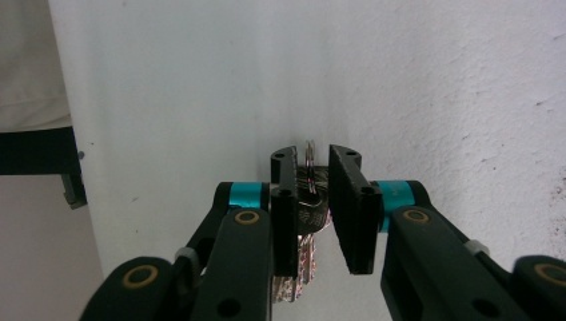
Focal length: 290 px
- distance from camera to the point near x=433, y=80 in centimetres?
- 11.9 cm.
- Camera-to-spot at pixel x=175, y=233 range in centimetres?
- 12.4 cm.
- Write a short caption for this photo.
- A black gripper reaches for what looks like a bunch of keys on a white surface.
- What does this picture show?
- A black robotic gripper with teal bands is positioned over a bunch of metal items that looks like keys on a ring, lying on a white surface.
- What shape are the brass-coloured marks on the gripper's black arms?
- They are round rings.
- Please tell me whether the spot at pixel x=363, y=257 or the spot at pixel x=224, y=50 is farther from the camera.
- The spot at pixel x=224, y=50.
